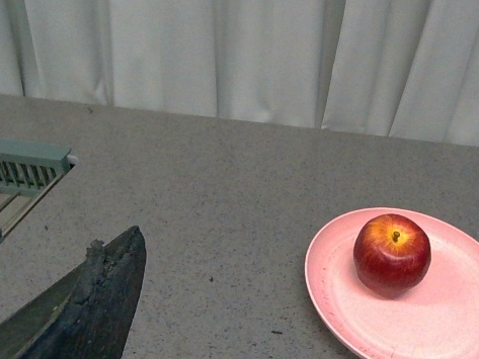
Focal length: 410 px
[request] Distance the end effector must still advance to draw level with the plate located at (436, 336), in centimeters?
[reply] Approximately 18.2 cm.
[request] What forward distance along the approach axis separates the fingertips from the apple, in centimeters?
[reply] The apple is 22.7 cm ahead.
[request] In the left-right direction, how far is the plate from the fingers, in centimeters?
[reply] My estimate is 15.3 cm right.
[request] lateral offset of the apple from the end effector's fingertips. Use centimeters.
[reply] Looks like 10.8 cm right.
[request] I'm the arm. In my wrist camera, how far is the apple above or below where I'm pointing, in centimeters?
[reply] Just 20.8 cm down.
